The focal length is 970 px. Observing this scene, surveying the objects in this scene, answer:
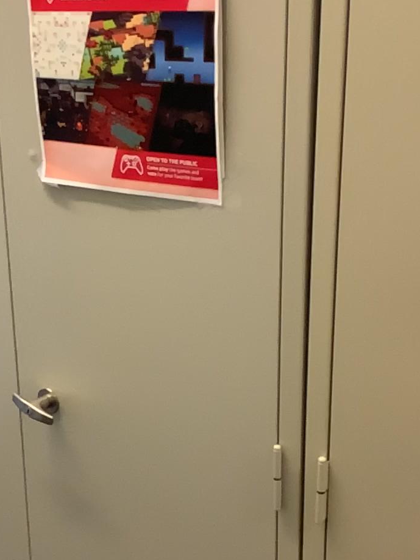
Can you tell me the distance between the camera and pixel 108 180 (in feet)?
4.20

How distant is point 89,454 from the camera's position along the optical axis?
57.0 inches

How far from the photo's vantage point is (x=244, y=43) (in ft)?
3.66

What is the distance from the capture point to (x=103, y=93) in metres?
1.23

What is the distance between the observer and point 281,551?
4.19ft

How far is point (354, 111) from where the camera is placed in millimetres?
1067

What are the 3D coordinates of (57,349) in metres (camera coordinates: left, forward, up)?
(0.23, 1.43, -0.10)

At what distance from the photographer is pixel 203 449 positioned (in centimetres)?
131

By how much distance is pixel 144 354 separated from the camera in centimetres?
133

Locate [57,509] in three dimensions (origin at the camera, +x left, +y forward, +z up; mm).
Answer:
(242, 1527, -366)

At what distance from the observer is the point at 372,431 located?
3.79ft

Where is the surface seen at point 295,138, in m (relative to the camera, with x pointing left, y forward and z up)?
(-0.10, 1.11, 0.16)
